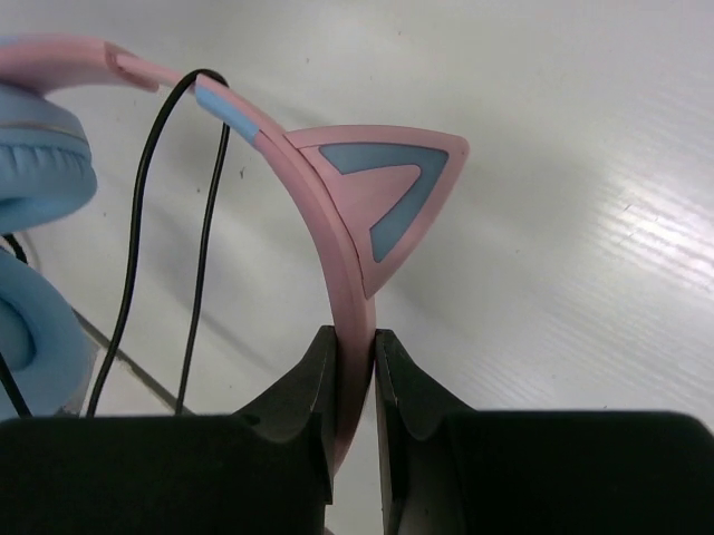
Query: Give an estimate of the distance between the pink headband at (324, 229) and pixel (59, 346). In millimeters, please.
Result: About 133 millimeters.
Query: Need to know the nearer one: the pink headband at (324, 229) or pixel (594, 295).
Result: The pink headband at (324, 229).
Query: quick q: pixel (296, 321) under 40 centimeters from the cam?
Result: Yes.
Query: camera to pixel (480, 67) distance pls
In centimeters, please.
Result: About 23.9 centimeters.
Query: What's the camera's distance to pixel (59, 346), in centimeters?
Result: About 18.0 centimeters.
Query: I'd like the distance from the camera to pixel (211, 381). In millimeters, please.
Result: About 357 millimeters.
